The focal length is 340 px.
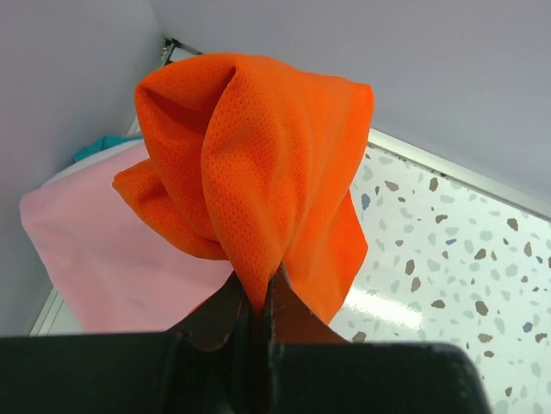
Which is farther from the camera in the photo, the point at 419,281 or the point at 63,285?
the point at 419,281

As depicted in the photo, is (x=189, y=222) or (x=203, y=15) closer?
(x=189, y=222)

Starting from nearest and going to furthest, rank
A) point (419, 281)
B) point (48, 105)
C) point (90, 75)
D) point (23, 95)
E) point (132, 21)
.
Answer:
point (23, 95)
point (48, 105)
point (90, 75)
point (132, 21)
point (419, 281)

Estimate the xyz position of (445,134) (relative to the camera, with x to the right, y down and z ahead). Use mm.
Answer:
(205, -93, 415)

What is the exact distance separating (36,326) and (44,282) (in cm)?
4.9

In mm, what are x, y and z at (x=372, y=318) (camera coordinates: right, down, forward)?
(114, 136, 419)

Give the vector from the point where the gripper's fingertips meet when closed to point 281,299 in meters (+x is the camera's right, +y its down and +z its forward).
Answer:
(0.008, 0.001, -0.053)

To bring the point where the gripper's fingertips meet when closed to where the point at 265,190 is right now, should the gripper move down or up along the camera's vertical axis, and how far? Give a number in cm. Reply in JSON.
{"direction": "up", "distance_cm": 3.1}

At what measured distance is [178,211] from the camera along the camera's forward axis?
4.65 inches

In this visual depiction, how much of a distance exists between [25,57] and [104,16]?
102 millimetres

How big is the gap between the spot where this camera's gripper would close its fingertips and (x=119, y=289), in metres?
0.19

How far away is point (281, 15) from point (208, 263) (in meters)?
0.25

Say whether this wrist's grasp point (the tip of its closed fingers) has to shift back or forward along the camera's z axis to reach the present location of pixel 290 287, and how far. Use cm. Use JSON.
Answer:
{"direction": "back", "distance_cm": 4.1}

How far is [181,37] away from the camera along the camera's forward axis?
1.440 ft

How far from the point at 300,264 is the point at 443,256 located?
0.36m

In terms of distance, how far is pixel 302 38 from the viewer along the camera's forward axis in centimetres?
35.1

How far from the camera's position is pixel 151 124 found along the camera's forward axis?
0.339ft

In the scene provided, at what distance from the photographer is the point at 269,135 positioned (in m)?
0.10

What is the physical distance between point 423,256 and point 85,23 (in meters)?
0.45

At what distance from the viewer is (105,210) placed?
283 mm

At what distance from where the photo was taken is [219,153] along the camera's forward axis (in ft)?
0.32

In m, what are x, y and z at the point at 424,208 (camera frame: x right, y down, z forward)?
(0.192, -0.002, 0.450)

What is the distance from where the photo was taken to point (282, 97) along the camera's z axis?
10.3 cm

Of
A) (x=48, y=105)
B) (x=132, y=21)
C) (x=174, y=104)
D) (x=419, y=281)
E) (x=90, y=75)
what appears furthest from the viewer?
(x=419, y=281)

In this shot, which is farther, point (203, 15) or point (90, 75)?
point (203, 15)

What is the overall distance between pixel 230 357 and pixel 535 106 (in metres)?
0.39

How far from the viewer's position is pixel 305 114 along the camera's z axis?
0.361 ft
